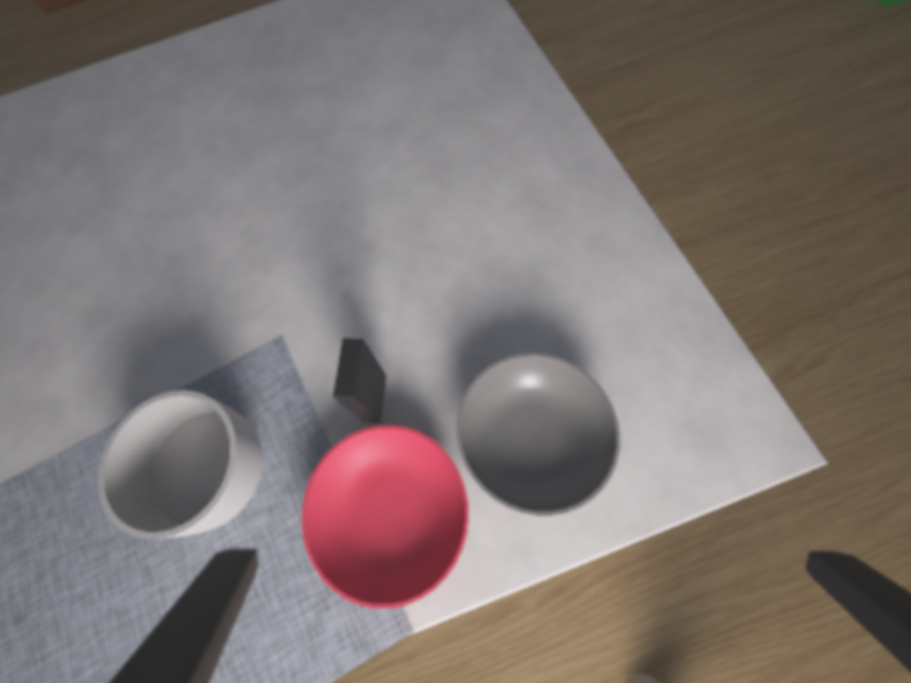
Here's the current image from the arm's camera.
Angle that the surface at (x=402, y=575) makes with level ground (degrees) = 37°
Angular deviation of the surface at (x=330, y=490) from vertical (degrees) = 49°
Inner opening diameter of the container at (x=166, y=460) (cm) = 11.1 cm
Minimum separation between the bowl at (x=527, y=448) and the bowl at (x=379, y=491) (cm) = 0.7 cm
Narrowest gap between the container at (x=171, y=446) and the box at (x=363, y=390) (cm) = 9.8 cm
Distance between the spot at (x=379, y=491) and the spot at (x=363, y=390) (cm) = 10.9 cm
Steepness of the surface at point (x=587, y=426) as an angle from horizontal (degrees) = 40°
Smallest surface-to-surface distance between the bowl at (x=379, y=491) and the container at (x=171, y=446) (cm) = 5.5 cm
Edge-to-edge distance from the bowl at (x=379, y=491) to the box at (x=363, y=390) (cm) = 0.8 cm
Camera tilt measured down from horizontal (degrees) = 70°
